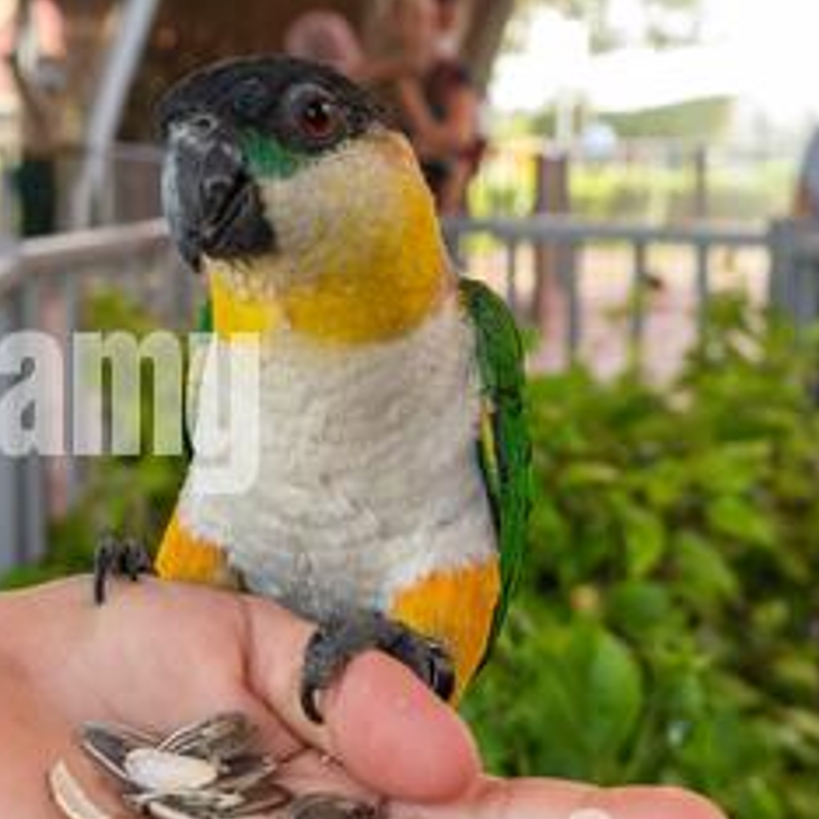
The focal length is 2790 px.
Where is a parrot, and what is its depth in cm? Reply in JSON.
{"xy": [341, 379], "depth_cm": 52.6}
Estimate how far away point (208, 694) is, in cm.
53.0
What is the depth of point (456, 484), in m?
0.537
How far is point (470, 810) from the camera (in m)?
0.492
